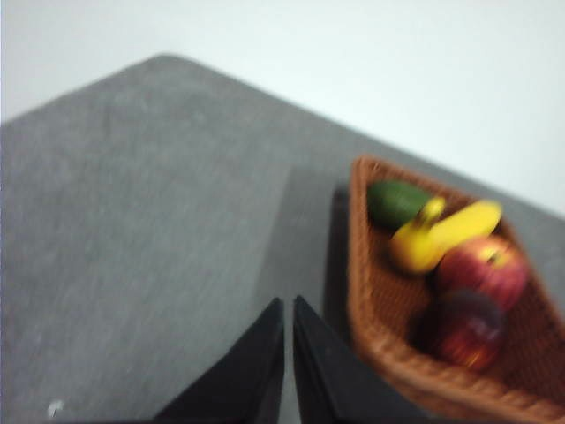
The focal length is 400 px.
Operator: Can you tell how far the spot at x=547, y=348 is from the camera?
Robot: About 32.1 centimetres.
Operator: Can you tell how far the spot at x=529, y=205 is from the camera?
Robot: About 75.3 centimetres.
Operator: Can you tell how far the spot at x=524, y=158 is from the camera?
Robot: About 71.8 centimetres.
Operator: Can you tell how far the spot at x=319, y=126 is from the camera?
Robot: About 68.6 centimetres.
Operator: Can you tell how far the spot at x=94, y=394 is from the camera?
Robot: About 21.8 centimetres.
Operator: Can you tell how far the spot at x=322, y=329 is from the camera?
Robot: About 9.9 centimetres.
